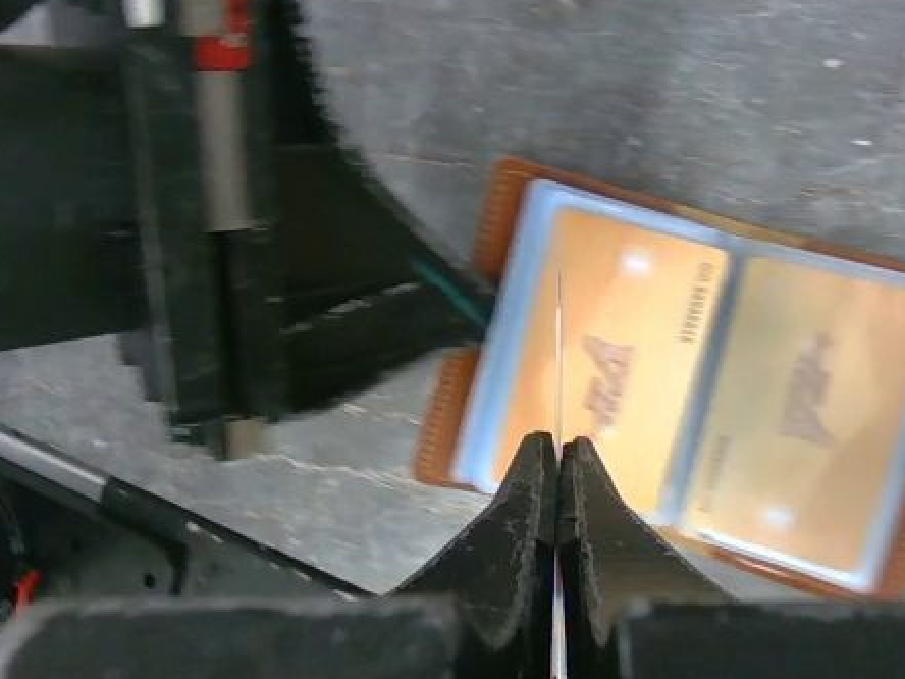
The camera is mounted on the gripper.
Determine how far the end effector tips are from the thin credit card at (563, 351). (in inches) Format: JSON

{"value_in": 4.0}

